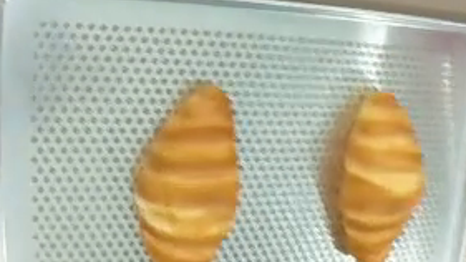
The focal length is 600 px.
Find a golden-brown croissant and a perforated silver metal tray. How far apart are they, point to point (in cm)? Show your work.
Golden-brown croissant: pixel (188, 183), depth ≈ 38.9 cm
Perforated silver metal tray: pixel (63, 48), depth ≈ 38.5 cm
Offset across the image ≈ 12.2 cm
Depth offset = 38.9 − 38.5 = 0.4 cm
Straight-line distance = √(offset across the image² + depth offset²) = √(12.2² + 0.4²) = 12.2 cm
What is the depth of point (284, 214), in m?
0.468
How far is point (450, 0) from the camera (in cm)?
48.9
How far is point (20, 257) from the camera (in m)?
0.399
